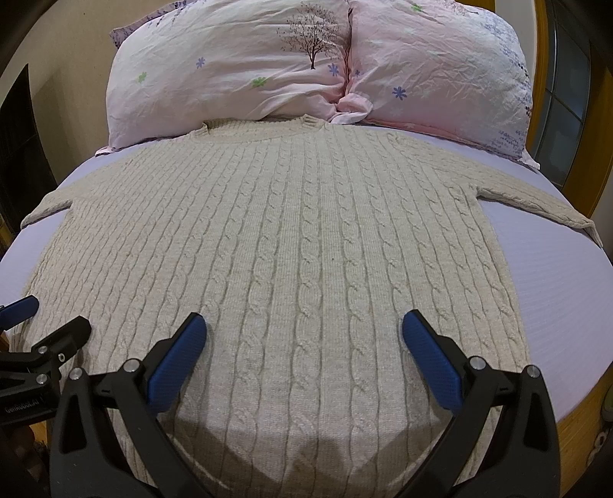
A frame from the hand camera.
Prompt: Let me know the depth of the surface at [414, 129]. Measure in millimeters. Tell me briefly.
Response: Seen from the camera, the surface at [414, 129] lies at a depth of 353 mm.

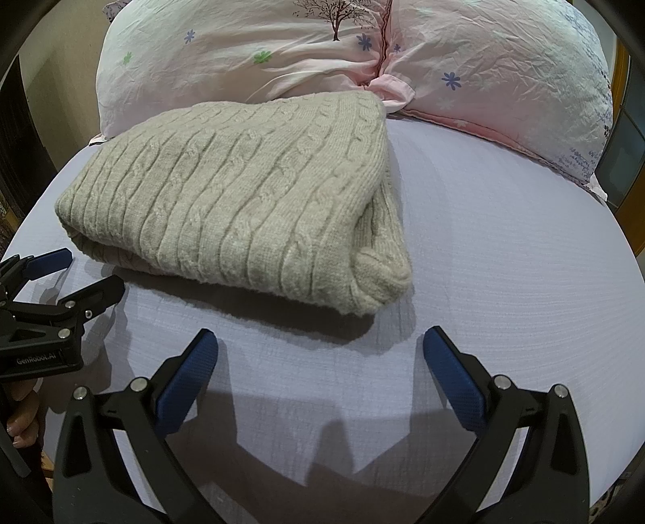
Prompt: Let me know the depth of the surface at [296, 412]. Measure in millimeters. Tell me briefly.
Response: Seen from the camera, the surface at [296, 412] lies at a depth of 89 mm.

